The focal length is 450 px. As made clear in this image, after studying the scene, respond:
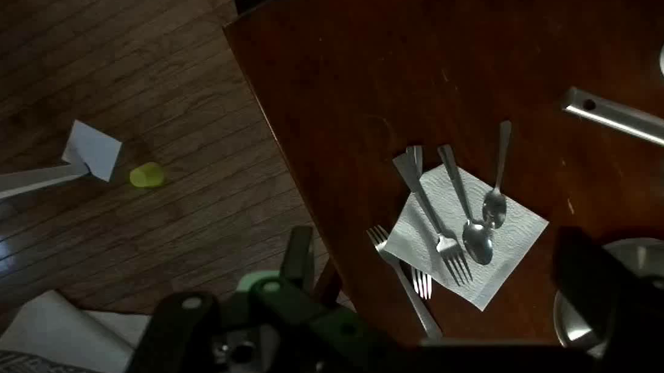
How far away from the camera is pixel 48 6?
1.399 meters

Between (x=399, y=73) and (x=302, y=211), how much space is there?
0.932 metres

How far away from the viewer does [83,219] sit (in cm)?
155.1

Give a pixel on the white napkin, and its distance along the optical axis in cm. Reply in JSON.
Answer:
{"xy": [510, 240], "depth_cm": 55.5}

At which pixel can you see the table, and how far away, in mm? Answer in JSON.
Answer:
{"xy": [337, 94], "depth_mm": 562}

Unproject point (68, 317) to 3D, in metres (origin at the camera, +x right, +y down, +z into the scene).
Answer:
(-0.913, 0.456, 1.582)

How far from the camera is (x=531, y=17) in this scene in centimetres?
50.9

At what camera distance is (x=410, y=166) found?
1.834 feet

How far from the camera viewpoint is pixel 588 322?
0.441 feet

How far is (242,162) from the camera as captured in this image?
142.3 cm

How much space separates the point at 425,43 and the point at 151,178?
1.149m

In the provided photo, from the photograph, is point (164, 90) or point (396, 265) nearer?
point (396, 265)

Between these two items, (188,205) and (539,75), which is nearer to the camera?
(539,75)

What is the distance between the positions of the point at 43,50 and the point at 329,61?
1280 millimetres

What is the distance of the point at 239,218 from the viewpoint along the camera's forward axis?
146.9 centimetres

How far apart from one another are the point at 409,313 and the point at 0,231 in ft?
5.283

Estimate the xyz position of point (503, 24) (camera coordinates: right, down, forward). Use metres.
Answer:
(0.200, -0.189, 0.515)

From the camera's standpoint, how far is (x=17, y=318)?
5.306ft

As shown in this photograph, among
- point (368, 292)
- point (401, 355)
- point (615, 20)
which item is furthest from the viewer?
point (368, 292)
